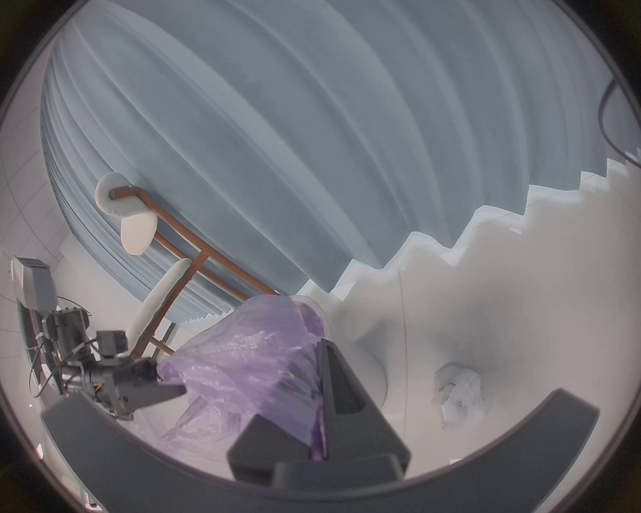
[request] Is pixel (x=213, y=233) nearer than 10 in to the camera or not?
[reply] No
[request] Is pixel (x=472, y=196) nearer than 30 in to the camera or not?
[reply] Yes
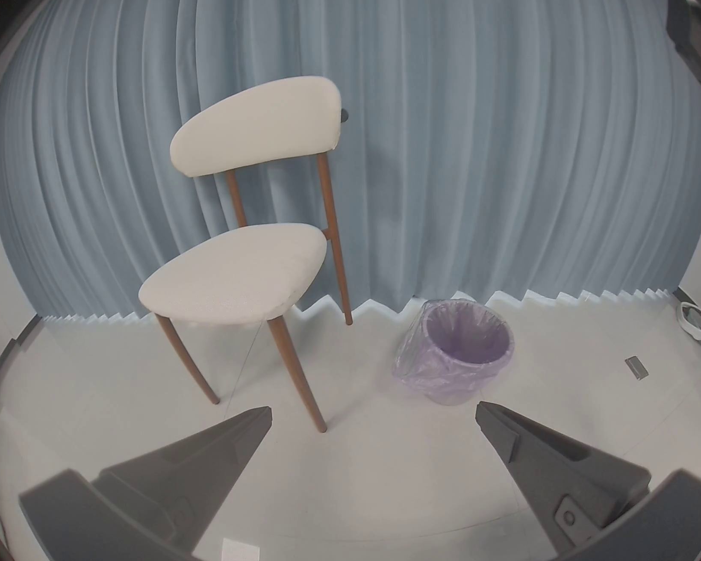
[request] Is pixel (x=297, y=194) nearer than 53 in to the camera or not?
[reply] Yes
[request] Is pixel (x=566, y=329) nearer than 70 in to the camera or not?
[reply] Yes
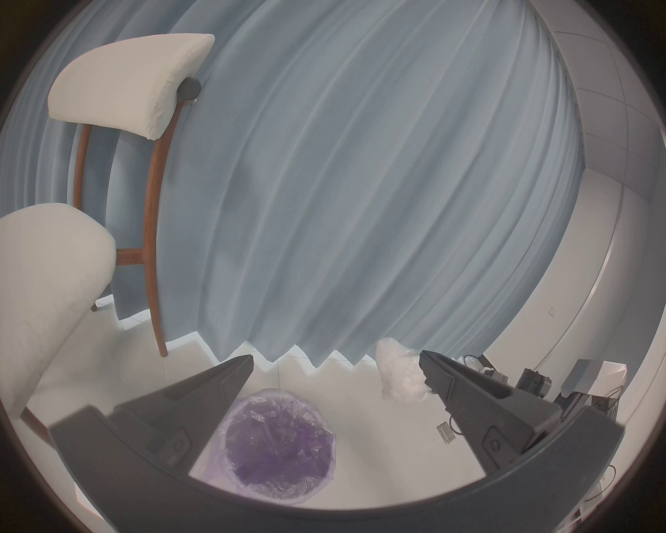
[request] Is pixel (x=380, y=241) nearer than 37 in to the camera or not?
[reply] Yes
[request] Is pixel (x=443, y=126) nearer than 7.9 in to the camera or not?
[reply] No
